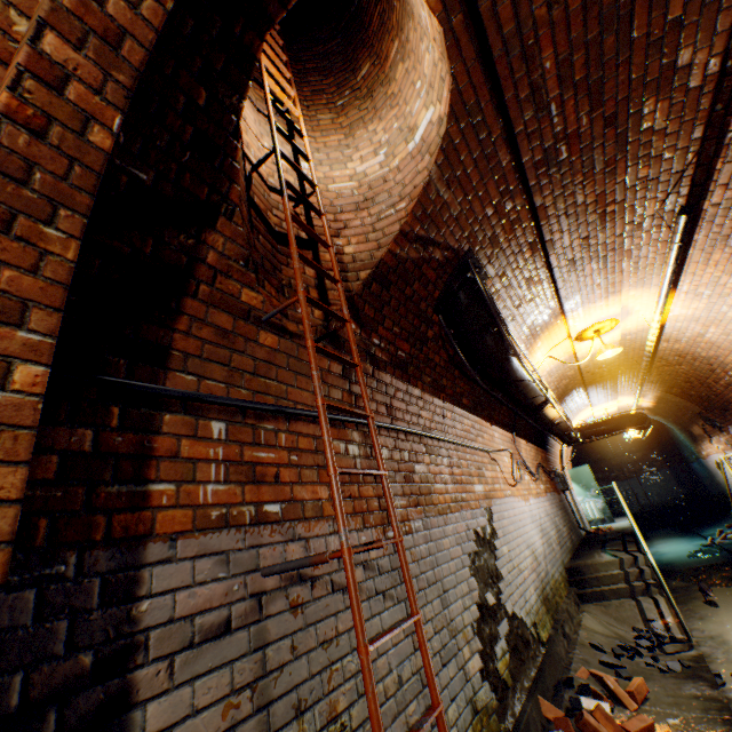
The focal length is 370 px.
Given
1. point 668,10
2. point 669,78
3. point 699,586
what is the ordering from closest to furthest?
1. point 668,10
2. point 669,78
3. point 699,586

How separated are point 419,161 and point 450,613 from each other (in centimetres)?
358

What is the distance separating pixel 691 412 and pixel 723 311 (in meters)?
7.60

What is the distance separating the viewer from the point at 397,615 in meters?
2.27

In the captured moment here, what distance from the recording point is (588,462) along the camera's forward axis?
65.2 ft

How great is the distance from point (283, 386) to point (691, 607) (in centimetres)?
861

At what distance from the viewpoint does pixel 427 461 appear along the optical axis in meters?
3.52

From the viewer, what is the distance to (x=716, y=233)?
4.25 metres

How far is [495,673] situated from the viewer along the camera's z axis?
119 inches

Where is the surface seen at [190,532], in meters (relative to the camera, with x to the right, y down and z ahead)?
(-0.68, 0.64, 1.41)

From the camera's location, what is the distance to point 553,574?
6.08m

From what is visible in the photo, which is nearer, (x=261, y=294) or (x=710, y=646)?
(x=261, y=294)

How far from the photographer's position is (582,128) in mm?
2930

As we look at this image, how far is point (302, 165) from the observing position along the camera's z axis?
3303mm

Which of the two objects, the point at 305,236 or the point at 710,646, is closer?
the point at 305,236

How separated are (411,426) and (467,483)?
4.50ft

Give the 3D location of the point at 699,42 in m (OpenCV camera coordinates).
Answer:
(2.30, -2.23, 2.53)

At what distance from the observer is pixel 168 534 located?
1339 millimetres

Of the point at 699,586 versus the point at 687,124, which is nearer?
the point at 687,124

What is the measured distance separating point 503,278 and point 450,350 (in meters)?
1.13

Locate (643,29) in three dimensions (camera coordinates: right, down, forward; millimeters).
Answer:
(1863, -2263, 2459)

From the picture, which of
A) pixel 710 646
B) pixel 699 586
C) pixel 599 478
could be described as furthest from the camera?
pixel 599 478

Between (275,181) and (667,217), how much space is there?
435cm
